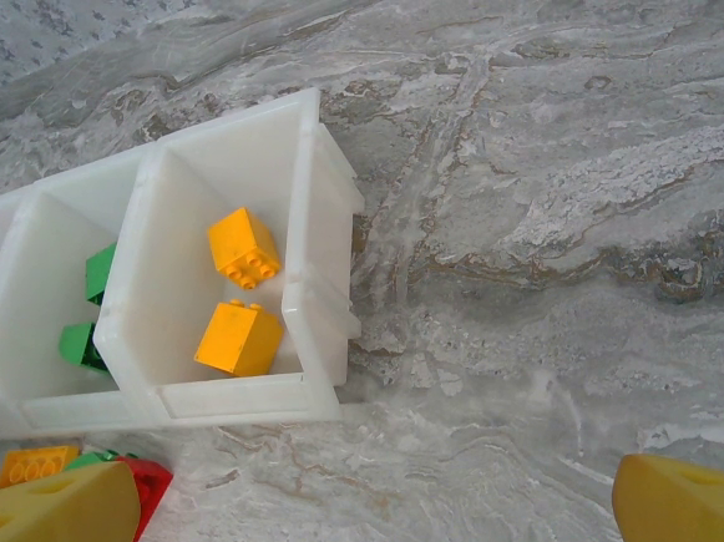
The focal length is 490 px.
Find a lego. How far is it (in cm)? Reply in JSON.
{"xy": [239, 343], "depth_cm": 28.1}
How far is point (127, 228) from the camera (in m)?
0.292
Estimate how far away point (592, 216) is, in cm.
26.6
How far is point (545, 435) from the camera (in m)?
0.232
